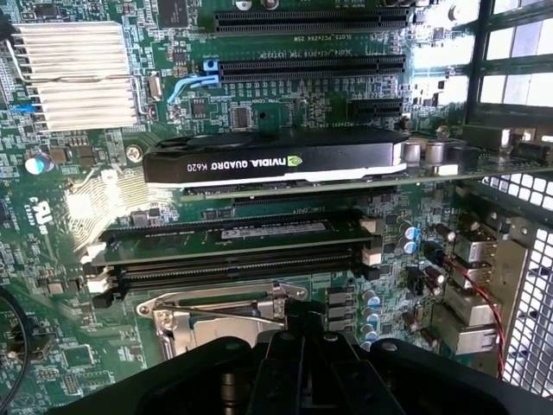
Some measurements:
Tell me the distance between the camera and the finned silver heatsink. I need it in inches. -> 5.8 inches
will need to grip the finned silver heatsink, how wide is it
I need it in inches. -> 1.9 inches
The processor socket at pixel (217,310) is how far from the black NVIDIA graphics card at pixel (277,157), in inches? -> 5.0 inches
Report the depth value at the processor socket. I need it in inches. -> 8.0 inches
